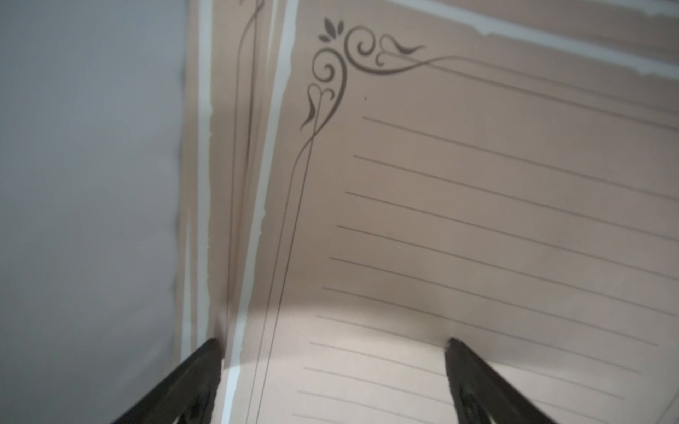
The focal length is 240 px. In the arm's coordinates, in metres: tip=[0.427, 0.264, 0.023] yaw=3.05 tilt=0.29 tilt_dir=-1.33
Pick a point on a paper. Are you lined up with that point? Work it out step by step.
Paper: pixel (472, 208)
Spot straight below the gripper: (334, 339)
Gap right in the image ≈ 0.049 m
Gap up in the image ≈ 0.054 m
Image right, in the arm's axes = (cos(yaw), sin(yaw)) = (cos(3.05), sin(3.05)) = (-0.996, 0.091)
Image up, in the arm's axes = (-sin(yaw), cos(yaw)) = (-0.091, -0.996)
Move = gap right × image right + gap up × image up = 0.049 × (-0.996, 0.091) + 0.054 × (-0.091, -0.996) = (-0.054, -0.049) m
New position = tip + move = (0.427, 0.264) + (-0.054, -0.049) = (0.373, 0.215) m
Length of the move = √((-0.054)² + (-0.049)²) = 0.073 m
Lined up (within 0.02 m)? 0.073 ≥ 0.02, so no
